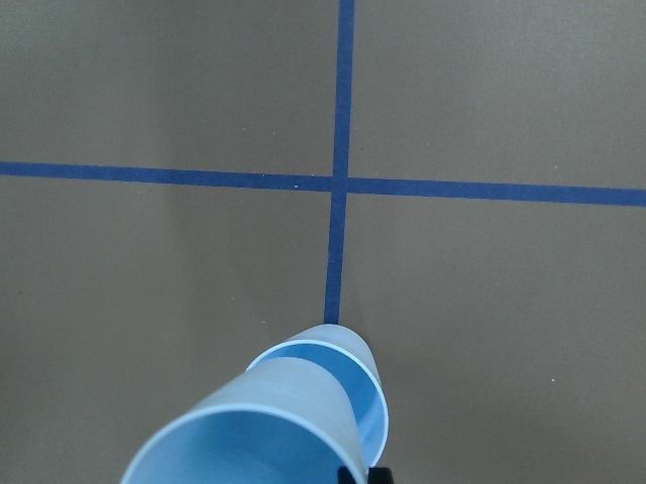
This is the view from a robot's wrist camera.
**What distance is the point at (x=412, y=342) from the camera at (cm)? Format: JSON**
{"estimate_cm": 29.9}

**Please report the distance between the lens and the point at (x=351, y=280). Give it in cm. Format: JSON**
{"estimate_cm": 30.4}

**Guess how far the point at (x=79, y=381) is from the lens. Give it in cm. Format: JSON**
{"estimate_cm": 34.0}

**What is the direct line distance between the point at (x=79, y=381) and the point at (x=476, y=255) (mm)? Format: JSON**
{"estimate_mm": 294}

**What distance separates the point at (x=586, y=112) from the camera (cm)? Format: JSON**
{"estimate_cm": 27.7}

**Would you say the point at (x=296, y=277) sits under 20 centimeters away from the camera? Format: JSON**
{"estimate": false}

